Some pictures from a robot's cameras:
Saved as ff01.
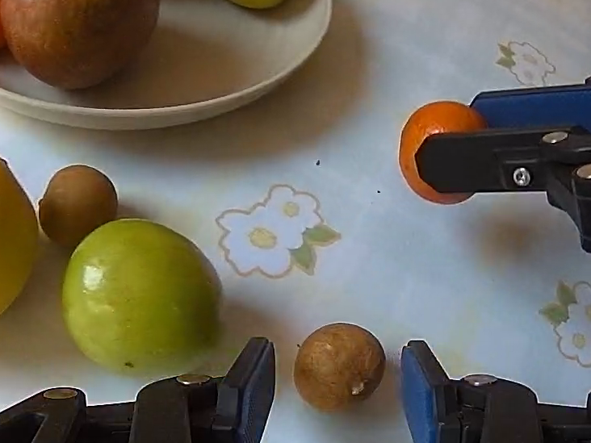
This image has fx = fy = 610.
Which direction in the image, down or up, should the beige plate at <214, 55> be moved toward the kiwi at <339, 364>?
down

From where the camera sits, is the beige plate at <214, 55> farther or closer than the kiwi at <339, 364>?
farther

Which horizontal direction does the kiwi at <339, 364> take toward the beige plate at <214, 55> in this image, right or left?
left

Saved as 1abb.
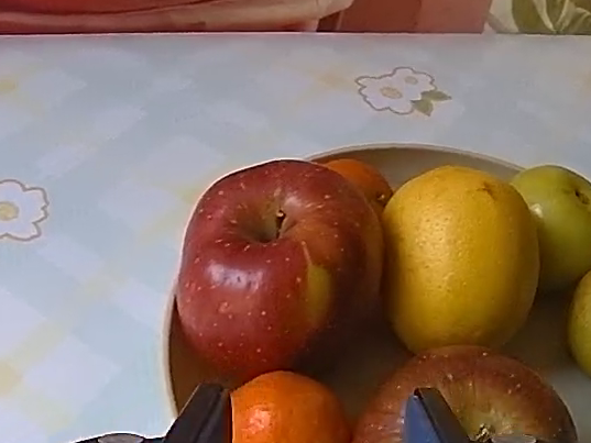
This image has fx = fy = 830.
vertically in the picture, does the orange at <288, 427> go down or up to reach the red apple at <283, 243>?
up

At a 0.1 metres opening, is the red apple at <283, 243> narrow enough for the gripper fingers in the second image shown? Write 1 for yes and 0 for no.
1

